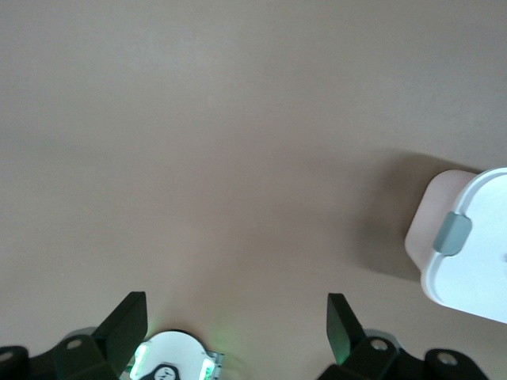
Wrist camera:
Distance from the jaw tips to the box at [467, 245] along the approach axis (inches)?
About 11.7 in
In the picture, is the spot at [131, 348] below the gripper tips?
Yes
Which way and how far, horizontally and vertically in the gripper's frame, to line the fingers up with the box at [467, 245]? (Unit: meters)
0.332 m to the right / 0.044 m down
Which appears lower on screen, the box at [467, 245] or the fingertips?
The fingertips
